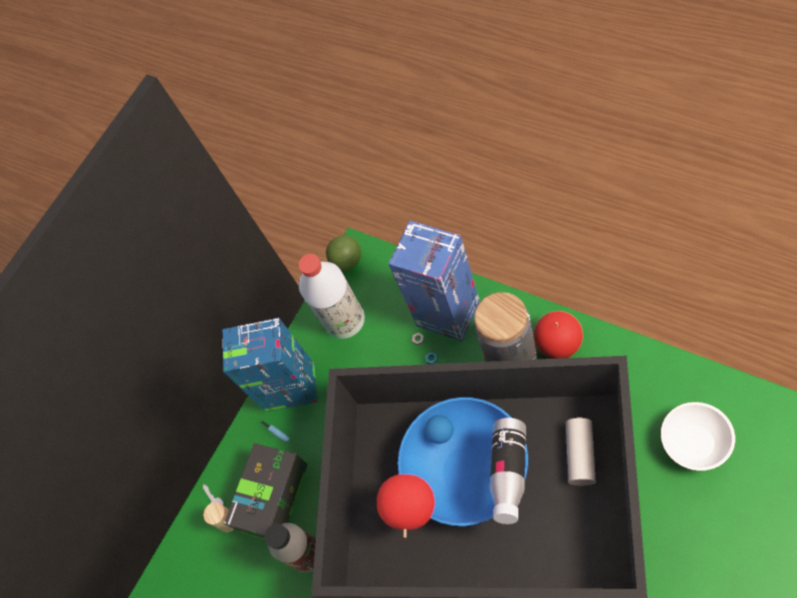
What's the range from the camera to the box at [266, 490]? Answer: 1.21 m
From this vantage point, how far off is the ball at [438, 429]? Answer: 1.19 m
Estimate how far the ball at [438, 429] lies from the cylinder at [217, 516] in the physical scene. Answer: 0.33 m
